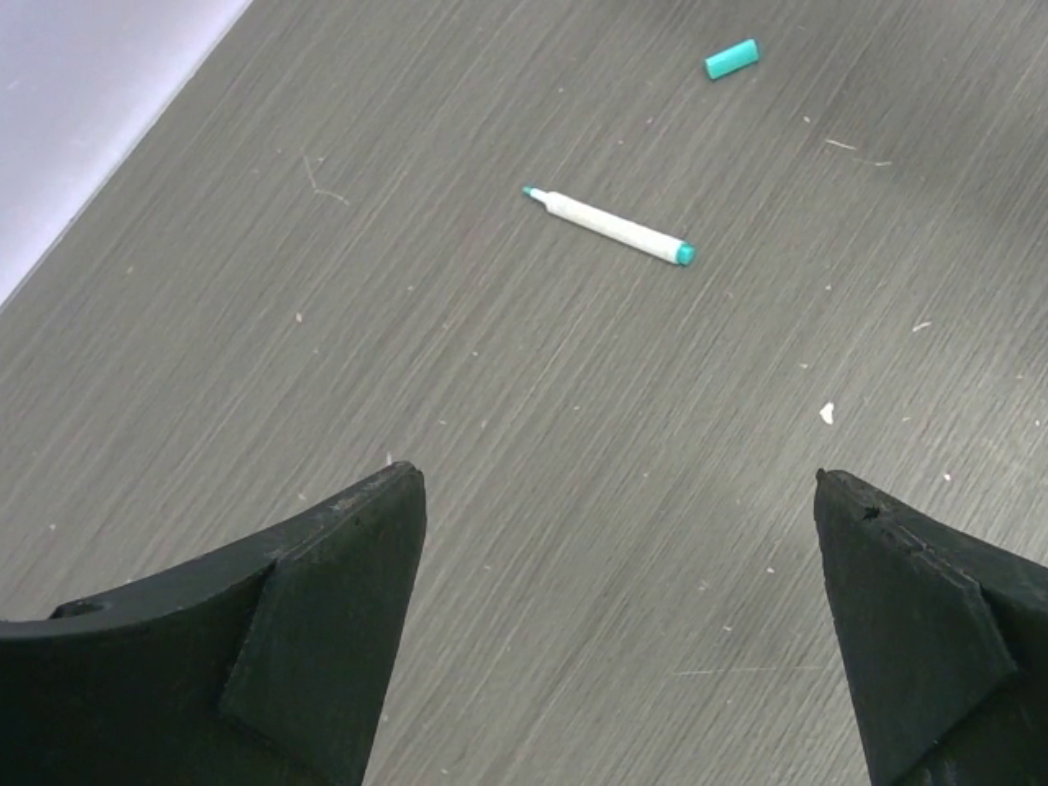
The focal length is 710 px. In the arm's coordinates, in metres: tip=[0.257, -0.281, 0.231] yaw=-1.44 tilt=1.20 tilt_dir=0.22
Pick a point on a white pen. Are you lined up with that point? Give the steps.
White pen: at (608, 225)
Where the gripper would land if lowered vertically: (721, 564)
Offset right in the picture: about -0.054 m
Offset up in the picture: about 0.188 m
Picture right, in the arm's axes = (cos(yaw), sin(yaw)) = (cos(-1.44), sin(-1.44)) = (0.130, -0.991)
Picture up, in the arm's axes = (-sin(yaw), cos(yaw)) = (0.991, 0.130)
Move = offset right * picture right + offset up * picture up = -0.054 * (0.130, -0.991) + 0.188 * (0.991, 0.130) = (0.179, 0.078) m
Goal = tip + move = (0.257, -0.281) + (0.179, 0.078) = (0.436, -0.203) m
Distance to move = sqrt(0.179^2 + 0.078^2) = 0.195 m
Lined up (within 0.02 m)? 0.195 >= 0.02, so no
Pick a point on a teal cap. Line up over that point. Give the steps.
Teal cap: at (734, 58)
Where the gripper would land if lowered vertically: (721, 564)
Offset right in the picture: about 0.022 m
Offset up in the picture: about 0.284 m
Picture right, in the arm's axes = (cos(yaw), sin(yaw)) = (cos(-1.44), sin(-1.44)) = (0.130, -0.991)
Picture up, in the arm's axes = (-sin(yaw), cos(yaw)) = (0.991, 0.130)
Move = offset right * picture right + offset up * picture up = 0.022 * (0.130, -0.991) + 0.284 * (0.991, 0.130) = (0.284, 0.015) m
Goal = tip + move = (0.257, -0.281) + (0.284, 0.015) = (0.541, -0.266) m
Distance to move = sqrt(0.284^2 + 0.015^2) = 0.284 m
Lined up already (within 0.02 m)? 0.284 >= 0.02, so no
